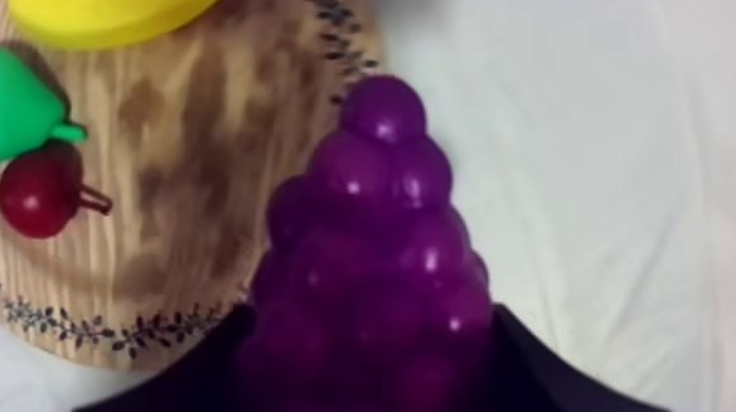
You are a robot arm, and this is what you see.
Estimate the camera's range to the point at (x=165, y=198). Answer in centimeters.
25.8
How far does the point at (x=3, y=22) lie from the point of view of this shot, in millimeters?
214
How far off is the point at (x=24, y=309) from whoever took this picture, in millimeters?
238
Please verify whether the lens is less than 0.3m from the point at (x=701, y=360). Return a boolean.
False
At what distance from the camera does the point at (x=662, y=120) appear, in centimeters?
32.8
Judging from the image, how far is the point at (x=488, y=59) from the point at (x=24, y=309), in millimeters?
324
